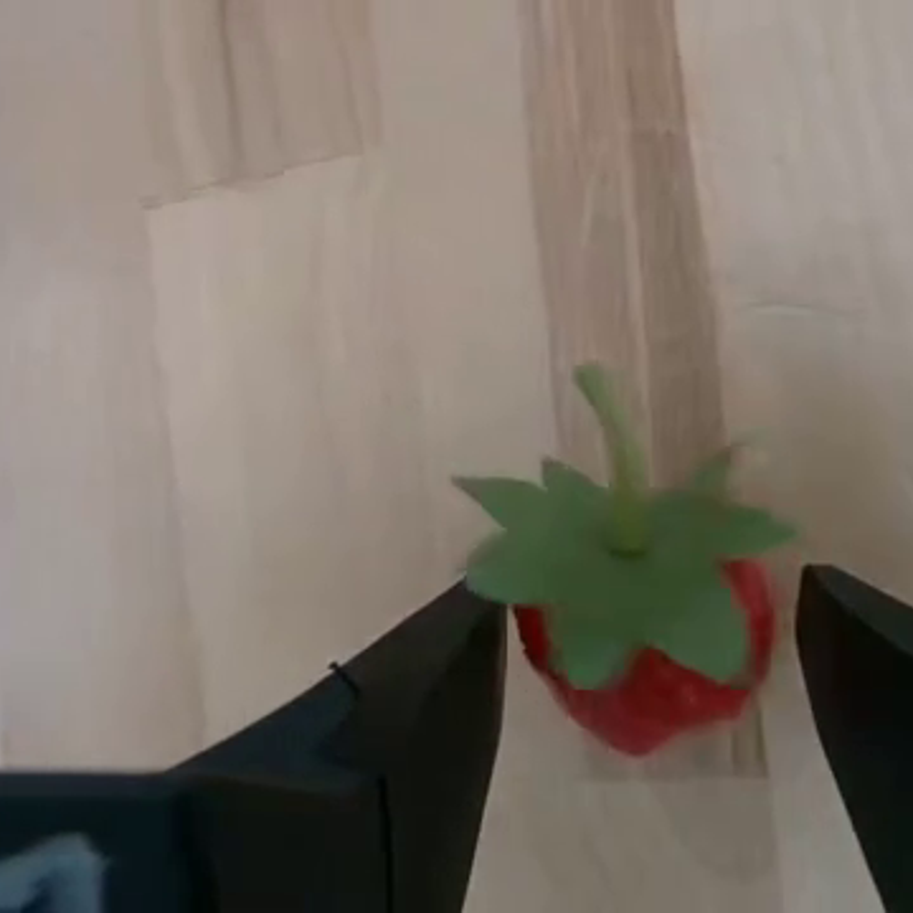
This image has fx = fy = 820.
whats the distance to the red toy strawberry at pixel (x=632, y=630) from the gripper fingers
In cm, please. 1.4 cm
